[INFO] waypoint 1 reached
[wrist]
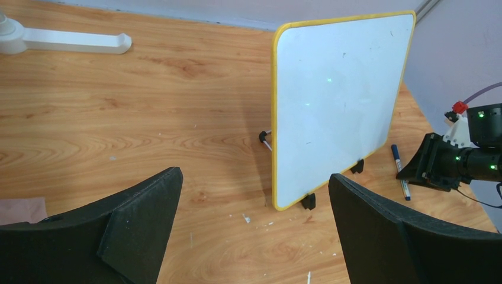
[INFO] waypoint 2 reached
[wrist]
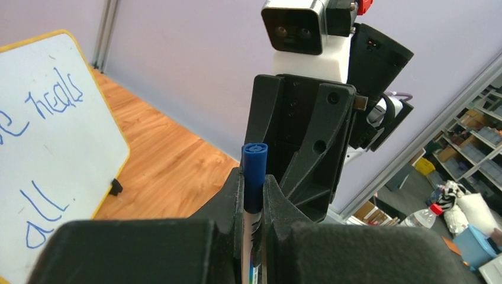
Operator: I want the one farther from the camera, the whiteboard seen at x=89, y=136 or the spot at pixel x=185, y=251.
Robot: It would be the whiteboard seen at x=89, y=136.
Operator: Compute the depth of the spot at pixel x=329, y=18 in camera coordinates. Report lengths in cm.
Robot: It's roughly 16.6cm from the lens.
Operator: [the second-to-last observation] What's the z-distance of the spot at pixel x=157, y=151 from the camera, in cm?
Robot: I'd estimate 42.2cm.
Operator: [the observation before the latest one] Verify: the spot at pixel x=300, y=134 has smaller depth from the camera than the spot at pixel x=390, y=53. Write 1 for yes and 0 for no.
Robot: 1
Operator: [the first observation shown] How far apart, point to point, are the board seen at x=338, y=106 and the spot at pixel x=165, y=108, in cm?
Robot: Around 30.2cm, point to point.
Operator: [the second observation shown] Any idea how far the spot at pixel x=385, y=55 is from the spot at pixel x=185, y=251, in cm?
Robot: ~24.1cm
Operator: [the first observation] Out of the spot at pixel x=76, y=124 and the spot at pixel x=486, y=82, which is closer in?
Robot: The spot at pixel x=76, y=124, it seems.
